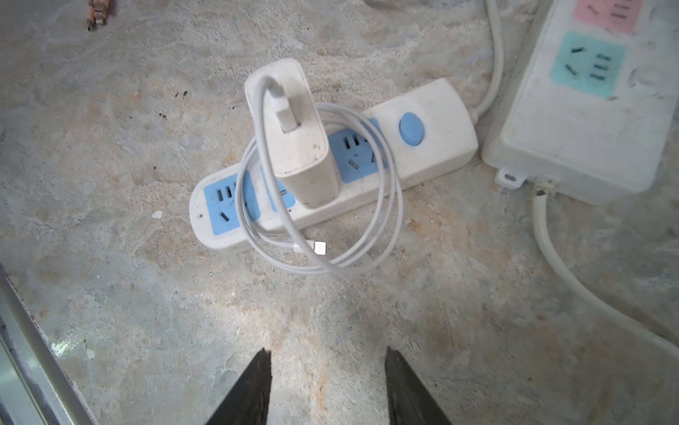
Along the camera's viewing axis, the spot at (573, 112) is 14 centimetres out.
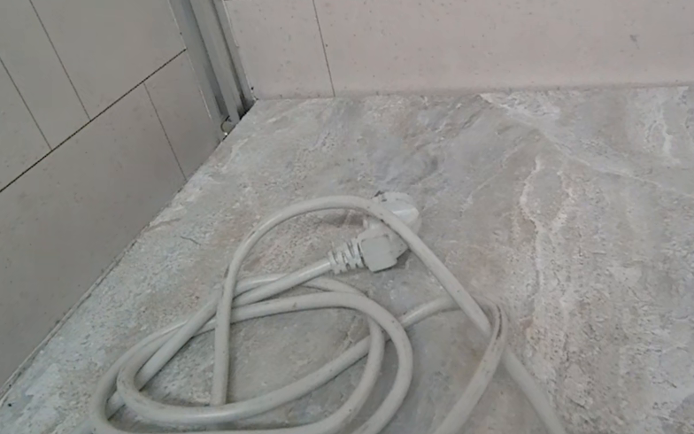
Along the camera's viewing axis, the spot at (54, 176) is 42 centimetres out.
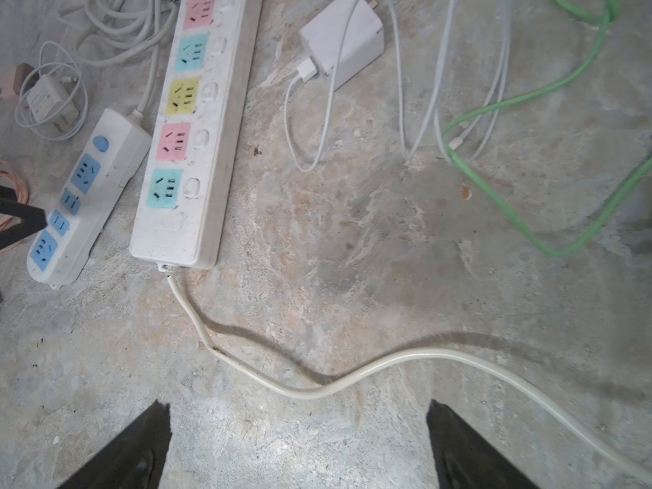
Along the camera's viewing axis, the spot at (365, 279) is 21 centimetres out.
